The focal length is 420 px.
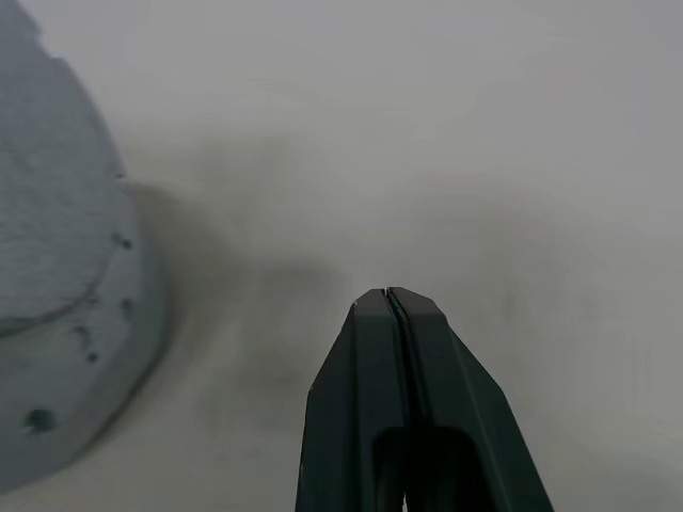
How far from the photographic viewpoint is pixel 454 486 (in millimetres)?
60

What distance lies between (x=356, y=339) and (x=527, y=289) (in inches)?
3.68

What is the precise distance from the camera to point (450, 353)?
0.07 metres

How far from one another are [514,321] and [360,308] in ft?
0.26

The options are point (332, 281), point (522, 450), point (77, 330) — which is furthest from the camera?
point (332, 281)

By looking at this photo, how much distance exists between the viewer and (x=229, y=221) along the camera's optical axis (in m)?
0.16

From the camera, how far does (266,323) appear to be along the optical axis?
13.5 centimetres

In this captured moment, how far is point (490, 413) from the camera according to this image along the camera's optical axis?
6.1 cm

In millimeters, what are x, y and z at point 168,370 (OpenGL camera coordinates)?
(-52, -35, -128)

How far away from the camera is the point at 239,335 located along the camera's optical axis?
0.13m

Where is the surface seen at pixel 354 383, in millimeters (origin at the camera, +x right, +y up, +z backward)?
(3, -19, -63)

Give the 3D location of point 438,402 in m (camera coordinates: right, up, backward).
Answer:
(0.014, -0.021, -0.060)

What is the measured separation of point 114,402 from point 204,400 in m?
0.03

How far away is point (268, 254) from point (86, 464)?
0.266ft

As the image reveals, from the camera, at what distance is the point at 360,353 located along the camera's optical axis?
6.7 cm

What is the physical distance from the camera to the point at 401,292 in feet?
0.29

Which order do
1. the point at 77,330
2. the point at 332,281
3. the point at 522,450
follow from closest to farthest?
the point at 522,450 < the point at 77,330 < the point at 332,281

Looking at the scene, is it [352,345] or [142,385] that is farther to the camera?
[142,385]

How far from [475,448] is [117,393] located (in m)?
0.11

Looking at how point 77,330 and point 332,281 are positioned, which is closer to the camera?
point 77,330

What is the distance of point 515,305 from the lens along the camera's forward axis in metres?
0.14

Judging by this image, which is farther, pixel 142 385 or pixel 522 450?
pixel 142 385

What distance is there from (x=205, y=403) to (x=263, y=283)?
42 millimetres
